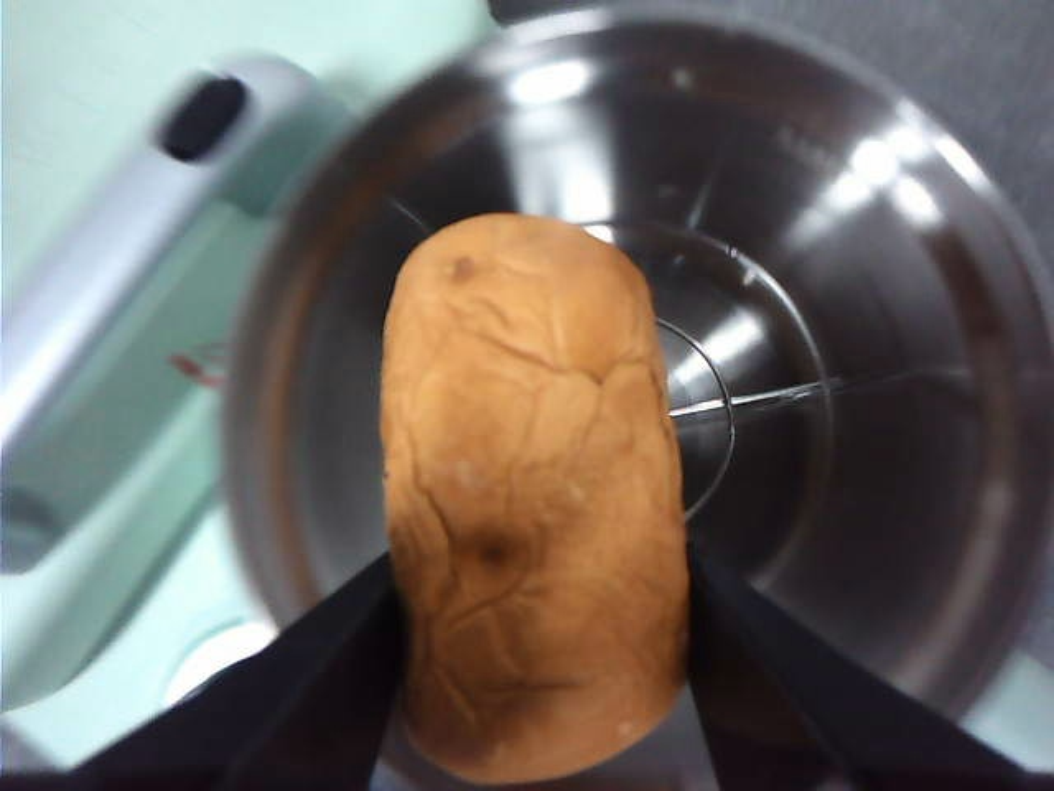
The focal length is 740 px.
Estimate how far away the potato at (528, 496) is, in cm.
10.7
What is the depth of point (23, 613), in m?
0.186
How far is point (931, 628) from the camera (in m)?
0.139
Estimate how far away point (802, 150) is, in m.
0.151
